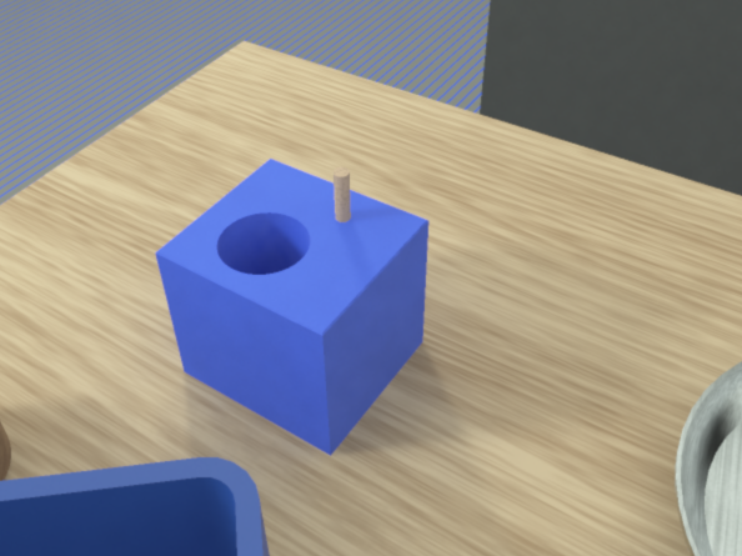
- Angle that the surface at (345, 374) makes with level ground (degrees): 90 deg
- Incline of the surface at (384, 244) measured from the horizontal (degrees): 0 deg
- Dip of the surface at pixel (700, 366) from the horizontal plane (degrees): 0 deg
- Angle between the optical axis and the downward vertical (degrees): 46 deg
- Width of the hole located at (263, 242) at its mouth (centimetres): 2.8 centimetres
